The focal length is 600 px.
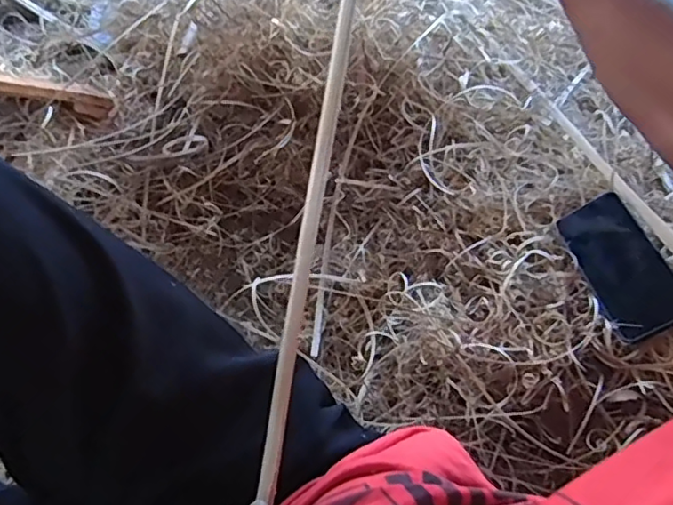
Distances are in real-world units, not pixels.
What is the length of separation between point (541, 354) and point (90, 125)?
669 millimetres

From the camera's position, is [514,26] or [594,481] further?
[514,26]

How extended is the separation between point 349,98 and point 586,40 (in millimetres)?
390

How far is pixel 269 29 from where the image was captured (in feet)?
2.759

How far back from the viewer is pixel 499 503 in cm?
39.5

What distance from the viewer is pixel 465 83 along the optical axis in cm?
84.5

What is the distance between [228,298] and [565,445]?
467 millimetres

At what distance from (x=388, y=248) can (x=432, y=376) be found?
193 mm

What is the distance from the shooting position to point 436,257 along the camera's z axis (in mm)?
773

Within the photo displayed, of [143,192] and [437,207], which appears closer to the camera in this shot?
[437,207]

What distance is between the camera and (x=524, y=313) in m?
0.688

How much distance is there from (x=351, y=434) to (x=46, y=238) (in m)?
0.316

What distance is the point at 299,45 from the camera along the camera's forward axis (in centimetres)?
81.6

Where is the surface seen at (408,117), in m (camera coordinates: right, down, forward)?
(0.099, -0.185, 0.831)

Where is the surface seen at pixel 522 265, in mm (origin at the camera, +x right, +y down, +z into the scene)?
(214, 15, 687)

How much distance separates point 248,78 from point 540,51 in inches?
17.95

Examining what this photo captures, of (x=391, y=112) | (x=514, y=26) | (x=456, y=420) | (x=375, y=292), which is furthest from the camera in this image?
(x=514, y=26)

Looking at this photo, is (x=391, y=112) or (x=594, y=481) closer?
(x=594, y=481)

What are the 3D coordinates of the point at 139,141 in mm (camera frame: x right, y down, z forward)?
(-284, -159, 876)

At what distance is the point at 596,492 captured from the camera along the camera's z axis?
32.1 cm

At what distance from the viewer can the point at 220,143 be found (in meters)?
0.923

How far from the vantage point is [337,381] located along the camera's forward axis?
0.727 metres

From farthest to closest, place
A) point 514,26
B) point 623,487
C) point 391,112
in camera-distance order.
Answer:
point 514,26 > point 391,112 > point 623,487
